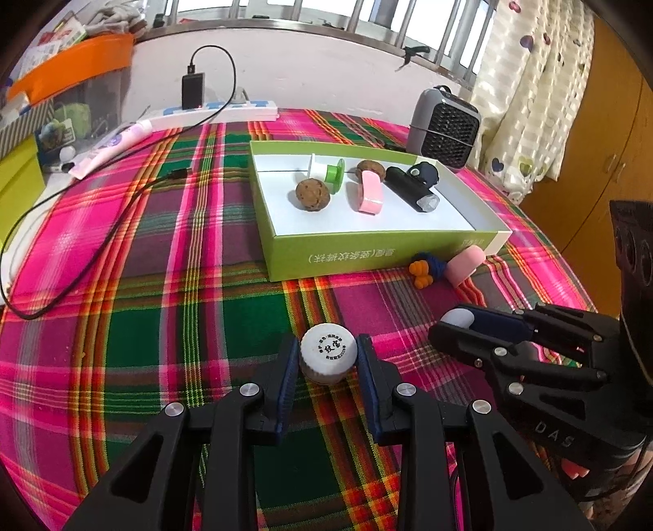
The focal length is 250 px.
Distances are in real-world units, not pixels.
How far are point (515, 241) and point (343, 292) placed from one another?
0.28 m

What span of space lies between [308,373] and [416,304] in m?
0.09

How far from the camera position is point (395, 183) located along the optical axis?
10.01 inches

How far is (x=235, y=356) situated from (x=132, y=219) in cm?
15.2

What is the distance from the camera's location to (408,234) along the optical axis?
0.496 ft

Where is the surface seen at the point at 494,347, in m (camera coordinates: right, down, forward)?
(0.087, 0.036, 0.106)

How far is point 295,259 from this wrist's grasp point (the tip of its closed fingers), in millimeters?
48

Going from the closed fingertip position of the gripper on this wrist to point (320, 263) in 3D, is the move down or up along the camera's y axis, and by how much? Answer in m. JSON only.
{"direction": "up", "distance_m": 0.043}

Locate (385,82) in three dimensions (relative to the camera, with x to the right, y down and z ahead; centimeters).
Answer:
(15.2, -50.4, 49.5)

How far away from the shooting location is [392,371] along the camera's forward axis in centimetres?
9.0

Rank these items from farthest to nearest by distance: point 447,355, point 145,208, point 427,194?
1. point 427,194
2. point 145,208
3. point 447,355

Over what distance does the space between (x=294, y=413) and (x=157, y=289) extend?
0.353 ft

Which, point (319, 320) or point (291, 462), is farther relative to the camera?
point (319, 320)

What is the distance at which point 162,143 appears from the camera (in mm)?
263

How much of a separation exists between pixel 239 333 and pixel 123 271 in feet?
0.32

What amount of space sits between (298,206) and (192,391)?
0.522 ft

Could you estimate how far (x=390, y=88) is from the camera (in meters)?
0.51

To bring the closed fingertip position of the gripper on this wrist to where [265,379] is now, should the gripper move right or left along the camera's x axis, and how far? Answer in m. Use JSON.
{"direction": "left", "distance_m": 0.022}

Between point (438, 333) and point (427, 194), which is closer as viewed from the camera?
point (438, 333)

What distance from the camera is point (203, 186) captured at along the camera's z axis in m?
0.20

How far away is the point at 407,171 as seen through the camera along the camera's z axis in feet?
0.93

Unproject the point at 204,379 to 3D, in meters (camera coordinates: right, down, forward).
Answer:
(-0.059, 0.050, 0.105)

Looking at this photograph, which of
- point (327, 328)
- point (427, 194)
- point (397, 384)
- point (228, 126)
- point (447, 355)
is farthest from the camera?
point (228, 126)

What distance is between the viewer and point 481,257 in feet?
0.59

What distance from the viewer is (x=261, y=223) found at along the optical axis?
0.506 ft

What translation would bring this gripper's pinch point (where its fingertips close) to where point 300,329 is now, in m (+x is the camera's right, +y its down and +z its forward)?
(-0.014, -0.007, 0.004)

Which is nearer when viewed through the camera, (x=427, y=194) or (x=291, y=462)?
(x=291, y=462)
